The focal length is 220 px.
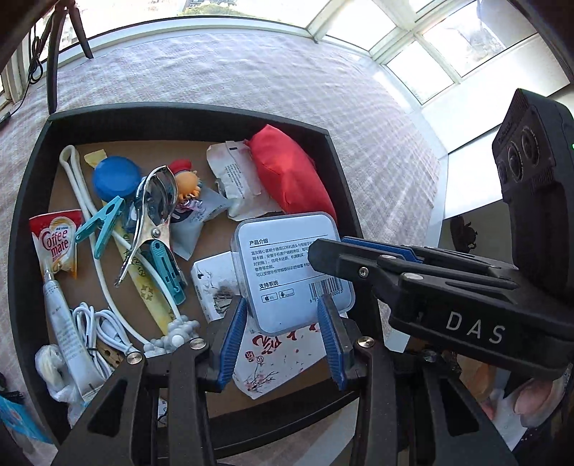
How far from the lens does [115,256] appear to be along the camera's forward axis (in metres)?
0.140

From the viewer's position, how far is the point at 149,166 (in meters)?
0.174

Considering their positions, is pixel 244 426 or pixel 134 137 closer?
pixel 244 426

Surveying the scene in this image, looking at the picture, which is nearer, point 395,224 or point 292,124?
point 292,124

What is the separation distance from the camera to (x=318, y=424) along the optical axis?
17.4cm

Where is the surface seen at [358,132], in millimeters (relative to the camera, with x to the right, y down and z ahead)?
(150, -218, 382)

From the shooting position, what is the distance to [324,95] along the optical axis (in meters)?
0.370

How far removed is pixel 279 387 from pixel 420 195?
50.2cm

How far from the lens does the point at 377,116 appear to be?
0.474 meters

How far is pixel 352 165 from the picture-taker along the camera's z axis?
1.087 feet

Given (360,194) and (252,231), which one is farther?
(360,194)

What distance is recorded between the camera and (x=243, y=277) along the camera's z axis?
0.366ft

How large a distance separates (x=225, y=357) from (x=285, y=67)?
1.589ft

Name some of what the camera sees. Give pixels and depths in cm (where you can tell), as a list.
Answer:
- red pouch (290, 176): 17.3 cm
- Coffee mate sachet (57, 240)
- white printed label (287, 258): 11.8 cm
- blue lid (114, 179): 13.8 cm
- black tray (179, 114): 16.4 cm

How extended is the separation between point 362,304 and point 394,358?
0.492 ft

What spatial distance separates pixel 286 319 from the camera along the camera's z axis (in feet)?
0.371

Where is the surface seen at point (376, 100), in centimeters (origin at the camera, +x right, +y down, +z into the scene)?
(28.4, -43.3, 52.8)

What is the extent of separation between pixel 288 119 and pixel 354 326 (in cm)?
22.0
